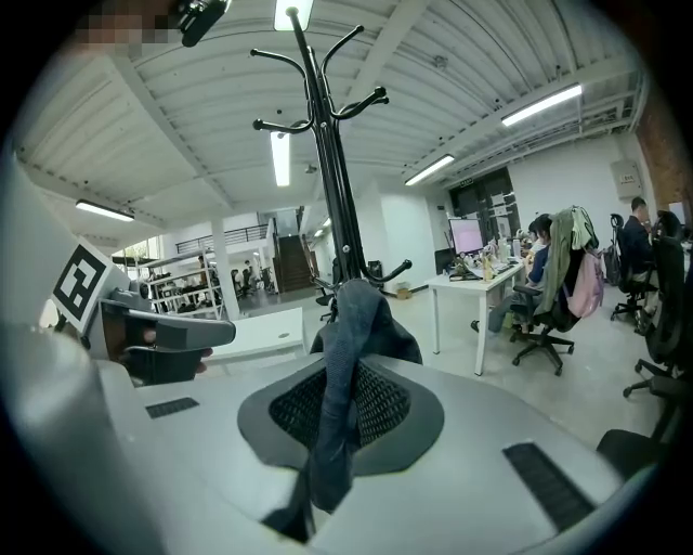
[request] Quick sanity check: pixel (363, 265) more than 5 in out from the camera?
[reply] Yep
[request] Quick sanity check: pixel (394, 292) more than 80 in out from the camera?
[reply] Yep
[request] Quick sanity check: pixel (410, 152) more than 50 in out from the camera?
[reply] Yep
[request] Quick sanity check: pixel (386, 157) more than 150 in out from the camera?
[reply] Nope
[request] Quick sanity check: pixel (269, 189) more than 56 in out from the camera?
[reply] Yep
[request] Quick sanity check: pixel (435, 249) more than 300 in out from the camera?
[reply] Nope
